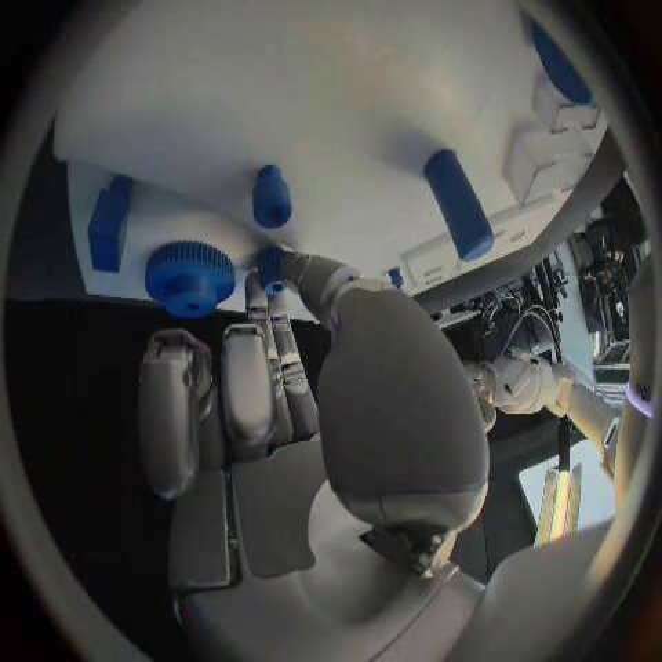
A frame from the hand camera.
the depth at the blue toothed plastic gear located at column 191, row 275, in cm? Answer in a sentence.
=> It's 8.9 cm away.
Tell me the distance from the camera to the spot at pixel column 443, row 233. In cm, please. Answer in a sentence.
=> Its depth is about 13.0 cm.
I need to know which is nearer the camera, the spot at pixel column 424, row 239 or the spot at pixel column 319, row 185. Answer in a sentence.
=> The spot at pixel column 319, row 185 is nearer the lens.
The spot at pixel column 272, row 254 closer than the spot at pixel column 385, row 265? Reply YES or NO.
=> YES
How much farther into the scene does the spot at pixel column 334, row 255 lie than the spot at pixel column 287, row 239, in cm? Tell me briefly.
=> Close to 3.0 cm.
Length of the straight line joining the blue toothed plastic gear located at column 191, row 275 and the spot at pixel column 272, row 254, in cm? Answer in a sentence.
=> It's about 5.0 cm.
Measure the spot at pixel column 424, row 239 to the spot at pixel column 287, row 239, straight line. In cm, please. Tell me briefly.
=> Just about 10.8 cm.
